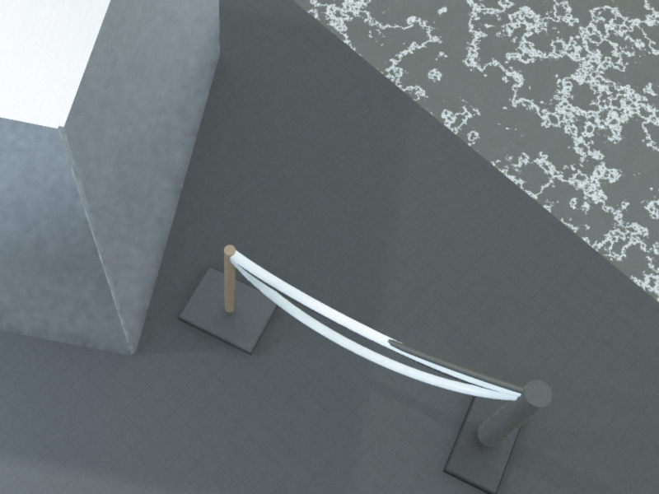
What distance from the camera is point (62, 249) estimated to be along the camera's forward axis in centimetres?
79.5

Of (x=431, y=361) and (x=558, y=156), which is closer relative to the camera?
(x=431, y=361)

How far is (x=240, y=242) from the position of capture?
1145mm

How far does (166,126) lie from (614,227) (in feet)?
4.19

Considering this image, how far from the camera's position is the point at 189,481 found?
1.00 metres

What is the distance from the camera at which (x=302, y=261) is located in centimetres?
114.2

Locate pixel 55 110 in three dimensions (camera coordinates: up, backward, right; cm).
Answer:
(9.8, -60.9, -19.6)

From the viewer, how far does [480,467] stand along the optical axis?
3.387ft

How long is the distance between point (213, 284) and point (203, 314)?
0.144 ft

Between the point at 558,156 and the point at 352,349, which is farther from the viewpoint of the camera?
the point at 558,156

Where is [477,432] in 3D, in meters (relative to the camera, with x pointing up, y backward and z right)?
(-0.230, -1.051, 0.183)

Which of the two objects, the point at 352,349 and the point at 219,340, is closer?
the point at 352,349

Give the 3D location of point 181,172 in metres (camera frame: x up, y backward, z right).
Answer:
(0.100, -1.142, -0.199)

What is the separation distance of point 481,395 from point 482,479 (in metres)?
0.14

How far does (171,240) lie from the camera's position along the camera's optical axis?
3.724ft

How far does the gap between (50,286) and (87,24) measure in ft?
1.12

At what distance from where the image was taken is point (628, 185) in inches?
78.37

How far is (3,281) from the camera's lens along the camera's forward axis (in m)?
0.90

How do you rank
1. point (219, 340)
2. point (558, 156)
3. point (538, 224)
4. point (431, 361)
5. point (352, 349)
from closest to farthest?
1. point (431, 361)
2. point (352, 349)
3. point (219, 340)
4. point (538, 224)
5. point (558, 156)

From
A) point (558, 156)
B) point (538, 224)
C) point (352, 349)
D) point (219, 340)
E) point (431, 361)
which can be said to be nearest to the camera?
point (431, 361)

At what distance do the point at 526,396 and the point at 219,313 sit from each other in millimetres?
405

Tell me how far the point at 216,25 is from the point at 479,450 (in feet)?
2.21

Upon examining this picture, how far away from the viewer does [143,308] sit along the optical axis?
105.9 cm
